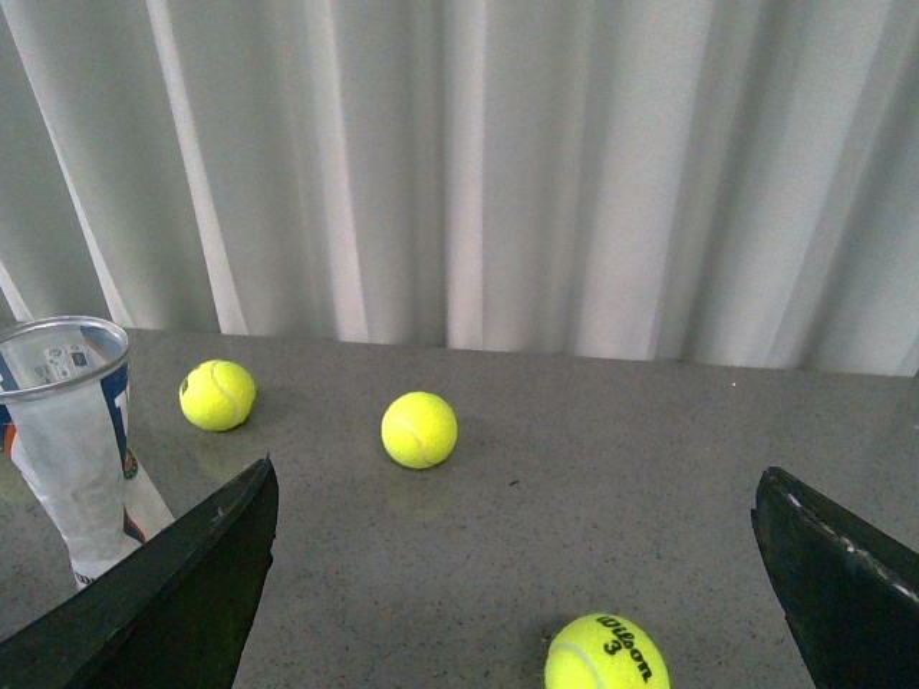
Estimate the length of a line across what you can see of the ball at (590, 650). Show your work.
Actual size ≈ 6.1 cm
Edge pixels: (549, 650), (658, 650)
Apparent size = 658 − 549 = 109 px
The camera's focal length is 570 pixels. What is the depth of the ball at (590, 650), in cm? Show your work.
Depth = focal length × actual size / apparent size = 570 × 6.1 / 109 = 31.9 cm
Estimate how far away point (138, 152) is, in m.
0.65
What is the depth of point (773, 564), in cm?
9.3
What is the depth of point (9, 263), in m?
0.73
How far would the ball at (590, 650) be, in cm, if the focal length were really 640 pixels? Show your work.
Depth = focal length × actual size / apparent size = 640 × 6.1 / 109 = 35.8 cm
